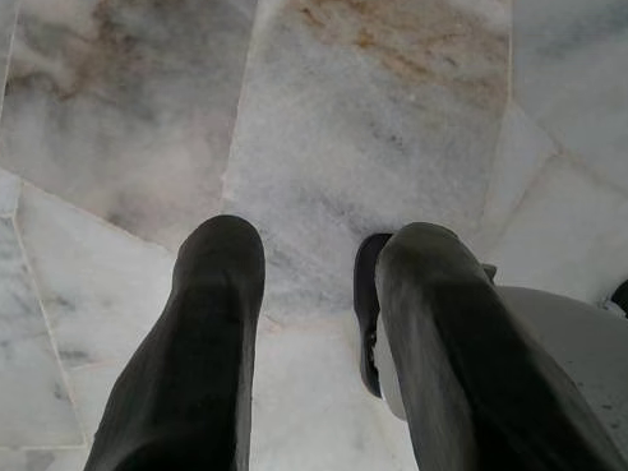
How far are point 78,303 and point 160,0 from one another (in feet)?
1.31

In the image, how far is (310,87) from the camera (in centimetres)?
62.7

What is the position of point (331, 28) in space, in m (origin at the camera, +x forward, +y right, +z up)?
(0.623, 0.021, 0.251)

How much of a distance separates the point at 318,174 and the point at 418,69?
0.568ft

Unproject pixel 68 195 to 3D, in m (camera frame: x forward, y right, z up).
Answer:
(0.648, -0.318, 0.051)

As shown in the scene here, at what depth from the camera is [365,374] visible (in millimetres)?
630

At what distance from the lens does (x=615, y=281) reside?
62.7 cm

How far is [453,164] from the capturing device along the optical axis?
2.055 ft

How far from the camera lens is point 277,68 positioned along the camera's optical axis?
0.63 meters

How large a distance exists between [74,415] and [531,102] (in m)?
0.70

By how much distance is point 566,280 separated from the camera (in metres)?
0.63

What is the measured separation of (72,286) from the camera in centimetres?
65.6

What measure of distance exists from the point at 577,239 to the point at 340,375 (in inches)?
12.92

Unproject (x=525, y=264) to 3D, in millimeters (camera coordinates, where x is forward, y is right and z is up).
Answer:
(629, 252, -35)

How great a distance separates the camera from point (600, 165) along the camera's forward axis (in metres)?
0.62

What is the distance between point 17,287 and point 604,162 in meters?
0.75

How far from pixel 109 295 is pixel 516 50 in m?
0.59

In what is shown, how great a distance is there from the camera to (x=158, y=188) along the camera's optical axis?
64.2cm
